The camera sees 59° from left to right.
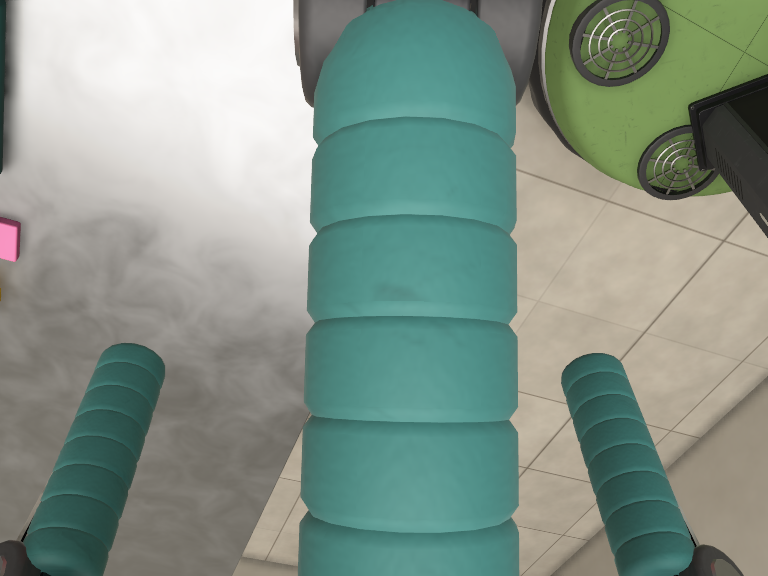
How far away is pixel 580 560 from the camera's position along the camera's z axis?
2.328 meters

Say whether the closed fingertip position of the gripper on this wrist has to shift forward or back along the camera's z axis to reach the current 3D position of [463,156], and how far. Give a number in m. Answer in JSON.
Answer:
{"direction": "back", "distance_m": 0.091}

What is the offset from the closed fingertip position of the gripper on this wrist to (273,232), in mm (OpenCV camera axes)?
(-88, -40, 422)

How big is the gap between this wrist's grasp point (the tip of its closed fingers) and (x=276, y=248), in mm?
442

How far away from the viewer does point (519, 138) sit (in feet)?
4.368

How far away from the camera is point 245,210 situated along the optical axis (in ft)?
1.769

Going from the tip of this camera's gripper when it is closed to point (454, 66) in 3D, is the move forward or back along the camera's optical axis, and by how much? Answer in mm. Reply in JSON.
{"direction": "back", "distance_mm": 90}

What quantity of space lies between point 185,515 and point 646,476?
2.603ft

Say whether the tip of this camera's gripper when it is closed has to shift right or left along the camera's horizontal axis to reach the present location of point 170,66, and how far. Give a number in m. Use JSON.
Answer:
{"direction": "left", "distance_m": 0.143}

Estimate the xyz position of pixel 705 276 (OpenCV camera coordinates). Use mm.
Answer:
(741, -26, 1564)

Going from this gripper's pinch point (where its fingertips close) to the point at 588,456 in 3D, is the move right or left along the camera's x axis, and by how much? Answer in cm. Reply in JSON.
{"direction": "right", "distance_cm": 4.3}

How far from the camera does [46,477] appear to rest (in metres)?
0.769

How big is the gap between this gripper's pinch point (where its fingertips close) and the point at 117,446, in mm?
58

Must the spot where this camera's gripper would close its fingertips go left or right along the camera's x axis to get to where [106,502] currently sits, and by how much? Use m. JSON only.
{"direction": "left", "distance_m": 0.046}

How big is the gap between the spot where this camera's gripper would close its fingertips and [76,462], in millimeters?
64

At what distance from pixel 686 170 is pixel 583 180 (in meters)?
0.300

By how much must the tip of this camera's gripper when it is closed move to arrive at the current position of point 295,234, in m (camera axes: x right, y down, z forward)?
(-0.070, -0.039, 0.424)

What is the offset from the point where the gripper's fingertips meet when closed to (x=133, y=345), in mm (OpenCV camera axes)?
(-50, 17, 10)

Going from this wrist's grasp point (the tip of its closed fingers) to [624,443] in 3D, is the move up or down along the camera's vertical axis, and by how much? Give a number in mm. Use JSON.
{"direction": "down", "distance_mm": 35}
